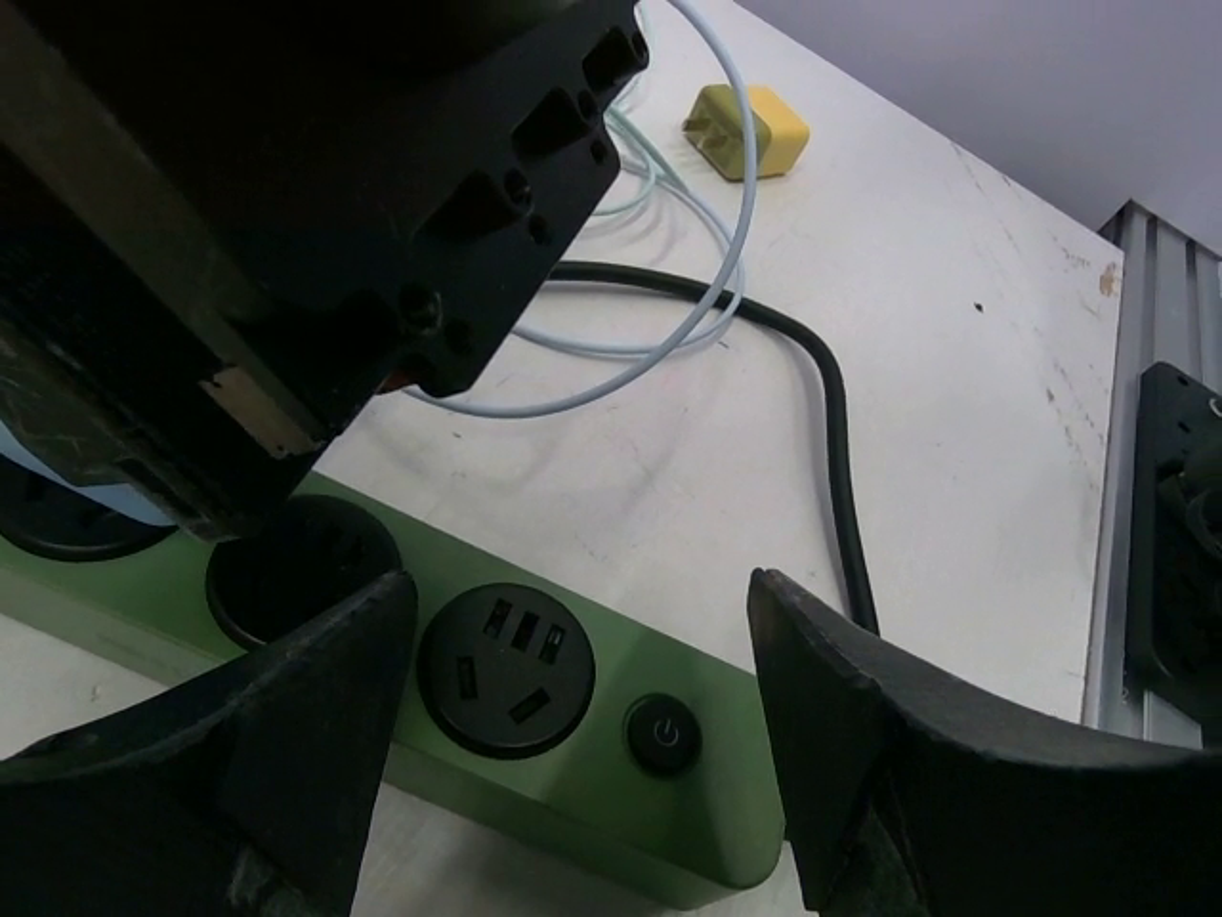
Please give distance of the yellow-looking adapter located at column 778, row 136 from the power button located at column 663, row 734. Give it in inches. A rough figure will do.
Answer: 11 inches
Give me the range from the camera to the empty socket. Give it in inches. A rough figure will do.
Answer: 6 inches
Before the grasp: does the empty socket fit within a 3.2 inches grip aperture?
Answer: Yes
Give the depth of the yellow-looking adapter relative to the camera. Give it in inches. A rough figure will do.
Answer: 13 inches
What's the depth of the power button in this frame? Give it in inches. A rough figure will do.
Answer: 6 inches
